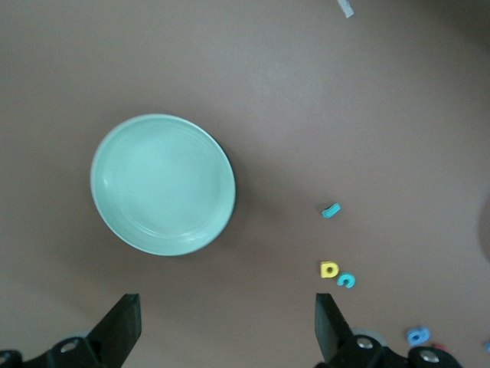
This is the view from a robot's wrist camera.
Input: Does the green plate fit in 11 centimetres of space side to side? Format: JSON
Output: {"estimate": false}
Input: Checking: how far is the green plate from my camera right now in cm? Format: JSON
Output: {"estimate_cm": 42.1}
